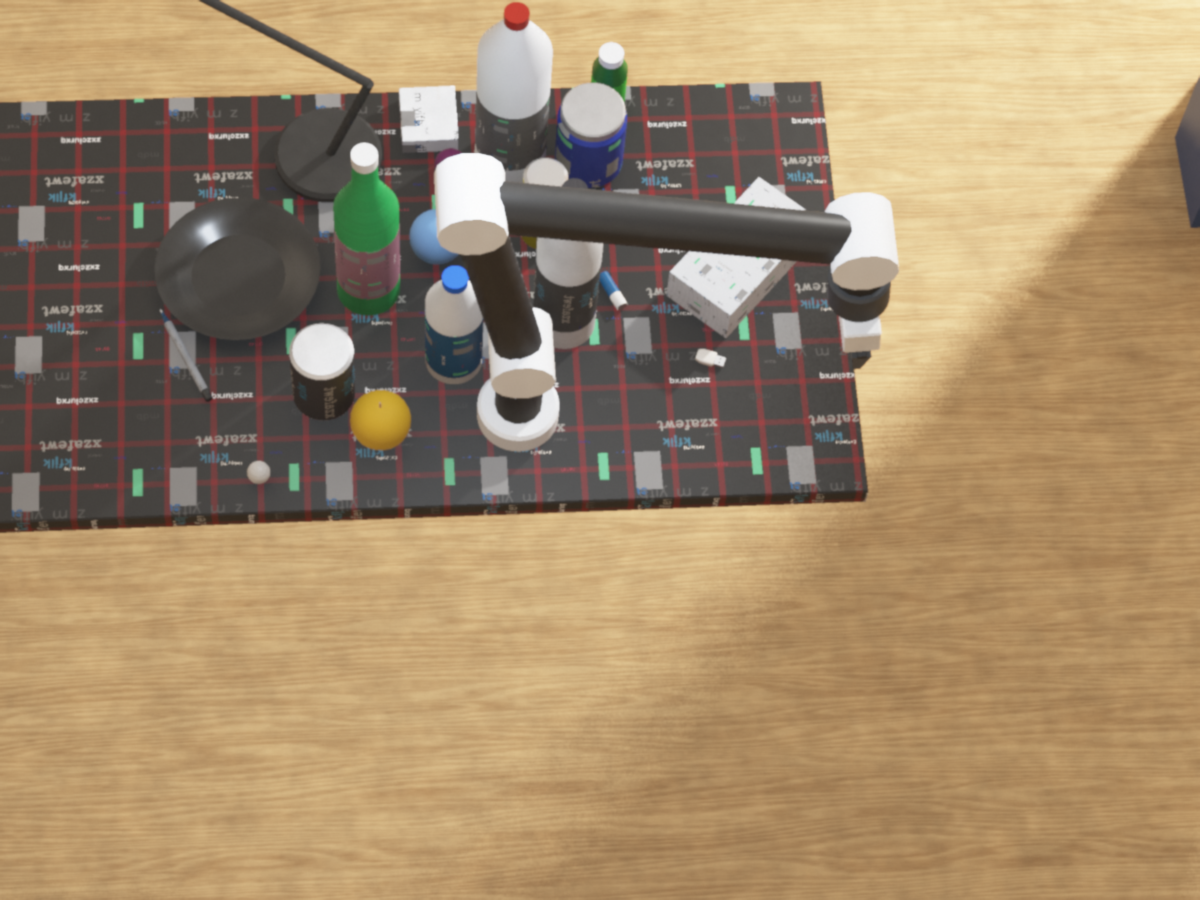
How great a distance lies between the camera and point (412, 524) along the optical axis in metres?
4.533

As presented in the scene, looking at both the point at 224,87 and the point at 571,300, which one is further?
the point at 224,87

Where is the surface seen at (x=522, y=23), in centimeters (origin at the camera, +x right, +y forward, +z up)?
(-8.9, 354.2, 49.0)

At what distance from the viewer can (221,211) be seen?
374.7 cm

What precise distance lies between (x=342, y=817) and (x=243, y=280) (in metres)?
0.941

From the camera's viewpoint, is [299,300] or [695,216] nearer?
[695,216]

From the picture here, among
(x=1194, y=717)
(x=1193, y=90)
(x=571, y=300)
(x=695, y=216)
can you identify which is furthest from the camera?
(x=1193, y=90)

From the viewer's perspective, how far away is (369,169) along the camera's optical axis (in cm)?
346.2

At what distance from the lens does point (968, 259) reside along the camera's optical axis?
15.707 ft

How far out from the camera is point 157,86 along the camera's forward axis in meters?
4.855

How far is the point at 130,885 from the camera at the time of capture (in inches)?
167.78

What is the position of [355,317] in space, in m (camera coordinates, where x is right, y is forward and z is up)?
(-0.294, 3.709, 0.159)

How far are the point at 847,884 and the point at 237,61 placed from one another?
163.3 centimetres

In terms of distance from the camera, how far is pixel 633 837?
433.1cm

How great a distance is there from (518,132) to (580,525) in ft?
3.243

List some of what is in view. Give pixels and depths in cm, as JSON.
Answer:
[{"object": "jar", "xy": [591, 134], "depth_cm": 370.4}, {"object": "bottle", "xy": [513, 92], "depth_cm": 361.4}]

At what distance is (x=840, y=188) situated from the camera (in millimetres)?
4834

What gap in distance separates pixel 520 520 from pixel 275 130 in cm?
92.3
